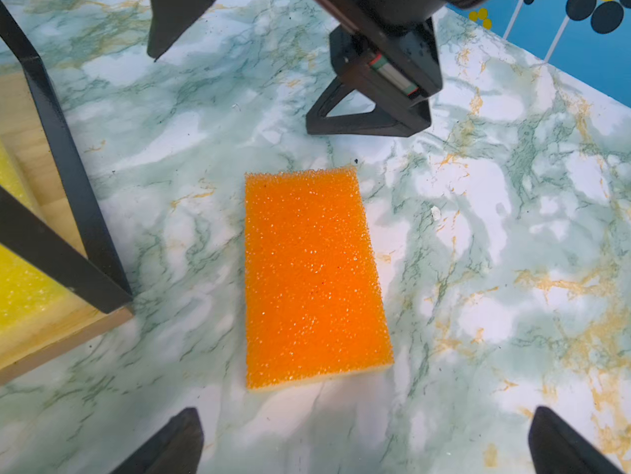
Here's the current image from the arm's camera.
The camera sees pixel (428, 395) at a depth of 16.6 cm.
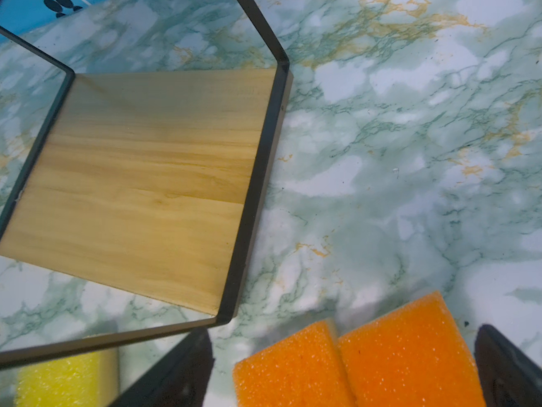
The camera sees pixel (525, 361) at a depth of 6.3 cm.
